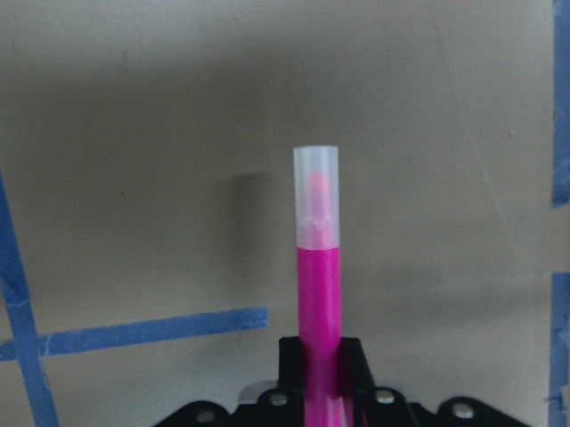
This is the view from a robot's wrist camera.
For pixel 214,100 versus pixel 460,345, closer to the camera is pixel 214,100.
From the viewpoint of this photo, pixel 125,50 is 16.0 cm away.
The z-distance from the camera to pixel 465,172 is 18.0 cm.
The z-distance from the camera to pixel 378,243 is 18.2 cm.
The camera sees pixel 539,116 at a depth of 17.9 cm.
Measured in 3D, the distance from pixel 539,116 to pixel 386,128 is 6.8 cm.
The distance from the camera to pixel 386,128 comes out to 17.4 cm.
